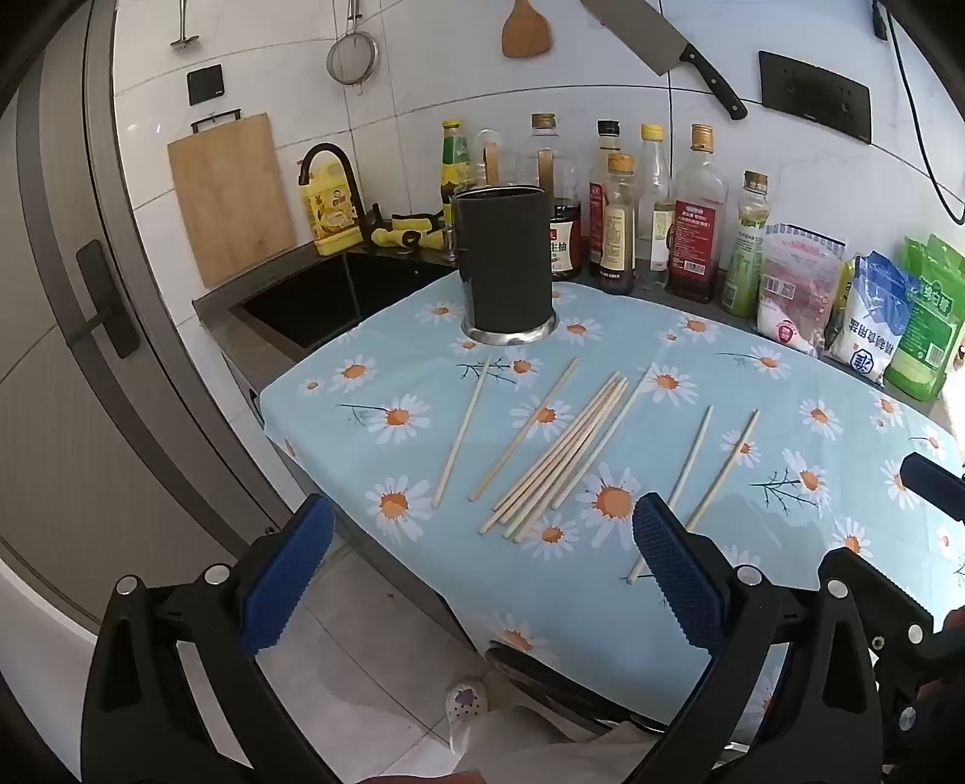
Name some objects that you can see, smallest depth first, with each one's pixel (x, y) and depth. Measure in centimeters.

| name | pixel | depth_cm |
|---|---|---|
| wooden chopstick | [527, 518] | 24.3 |
| wooden chopstick | [508, 506] | 25.1 |
| black cylindrical container | [502, 235] | 34.8 |
| glass sauce bottle | [701, 190] | 37.4 |
| glass sauce bottle | [608, 131] | 40.2 |
| glass sauce bottle | [655, 210] | 41.8 |
| glass sauce bottle | [543, 162] | 42.6 |
| glass sauce bottle | [618, 258] | 45.7 |
| wooden cutting board | [236, 216] | 62.9 |
| yellow detergent bottle | [333, 218] | 78.5 |

